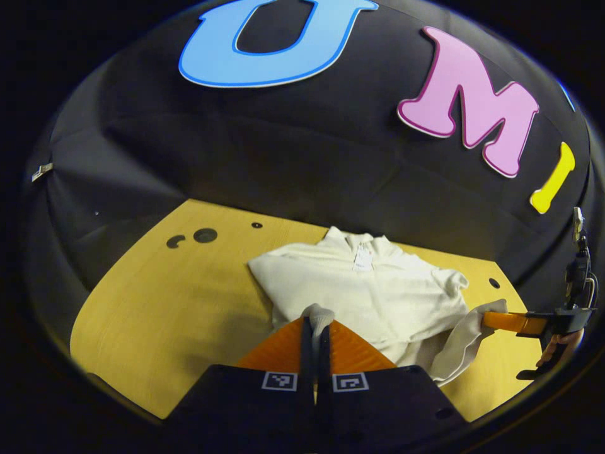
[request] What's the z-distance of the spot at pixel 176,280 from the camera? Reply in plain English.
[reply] About 290 millimeters from the camera.
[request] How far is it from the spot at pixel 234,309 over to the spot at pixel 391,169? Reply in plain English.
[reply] About 369 millimeters.
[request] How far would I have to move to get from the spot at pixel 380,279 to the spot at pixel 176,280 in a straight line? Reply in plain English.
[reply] About 380 millimeters, straight-line.
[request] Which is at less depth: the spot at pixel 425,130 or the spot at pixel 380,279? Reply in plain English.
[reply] the spot at pixel 425,130
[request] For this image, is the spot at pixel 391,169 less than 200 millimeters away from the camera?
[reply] no
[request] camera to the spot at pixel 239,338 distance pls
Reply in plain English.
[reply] I'd say 236 millimeters.
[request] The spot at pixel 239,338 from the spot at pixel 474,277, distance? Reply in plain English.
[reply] That's roughly 618 millimeters.
